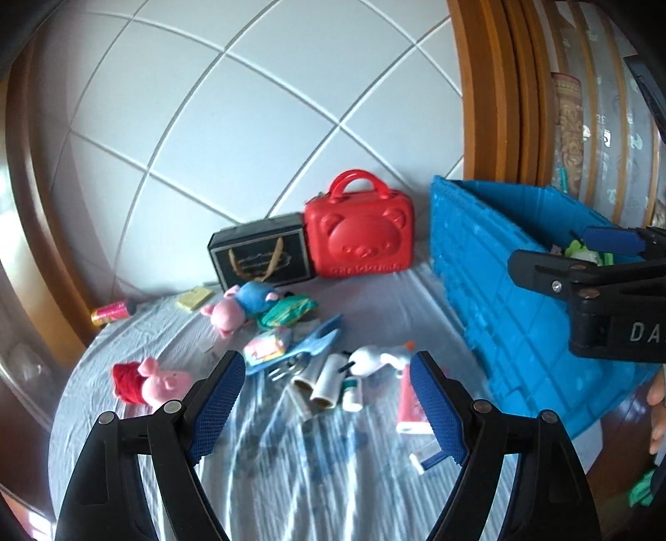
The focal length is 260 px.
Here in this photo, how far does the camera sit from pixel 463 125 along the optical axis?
66.5cm

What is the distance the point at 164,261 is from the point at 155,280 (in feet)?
0.305

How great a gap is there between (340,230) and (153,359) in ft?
1.762

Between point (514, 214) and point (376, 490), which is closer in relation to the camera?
point (376, 490)

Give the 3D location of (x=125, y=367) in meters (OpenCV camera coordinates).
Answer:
(-0.442, 0.182, 0.407)

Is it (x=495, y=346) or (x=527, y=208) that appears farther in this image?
(x=527, y=208)

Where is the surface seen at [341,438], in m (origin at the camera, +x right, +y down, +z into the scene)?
(0.022, 0.258, 0.375)

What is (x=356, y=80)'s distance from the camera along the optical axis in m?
0.585

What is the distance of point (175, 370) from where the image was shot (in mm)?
523

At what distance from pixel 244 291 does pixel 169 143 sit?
1.661ft

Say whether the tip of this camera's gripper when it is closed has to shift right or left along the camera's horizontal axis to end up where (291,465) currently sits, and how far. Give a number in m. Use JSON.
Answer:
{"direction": "left", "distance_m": 0.059}

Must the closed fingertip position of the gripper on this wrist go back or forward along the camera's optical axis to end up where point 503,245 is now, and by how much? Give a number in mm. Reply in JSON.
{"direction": "forward", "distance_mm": 154}

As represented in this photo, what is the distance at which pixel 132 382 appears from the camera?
1.287 feet

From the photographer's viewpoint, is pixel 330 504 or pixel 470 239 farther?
pixel 470 239

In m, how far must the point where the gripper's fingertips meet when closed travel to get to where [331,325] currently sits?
0.448

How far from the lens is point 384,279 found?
73.6cm

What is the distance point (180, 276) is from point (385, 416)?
30.69 inches

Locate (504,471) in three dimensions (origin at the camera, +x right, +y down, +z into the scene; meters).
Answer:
(0.287, 0.305, 0.257)

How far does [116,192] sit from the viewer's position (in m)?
0.580

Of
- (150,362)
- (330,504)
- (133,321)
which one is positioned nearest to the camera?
(330,504)

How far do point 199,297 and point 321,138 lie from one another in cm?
62.1

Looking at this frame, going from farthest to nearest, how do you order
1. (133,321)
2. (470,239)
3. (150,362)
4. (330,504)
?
(133,321)
(150,362)
(470,239)
(330,504)

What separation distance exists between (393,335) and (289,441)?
318mm

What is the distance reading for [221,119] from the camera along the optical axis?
0.572 metres

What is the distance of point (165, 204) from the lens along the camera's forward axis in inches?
25.96

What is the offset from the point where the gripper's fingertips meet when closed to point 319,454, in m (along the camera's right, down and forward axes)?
(-0.014, 0.244, 0.224)

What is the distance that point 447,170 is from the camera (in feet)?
2.623
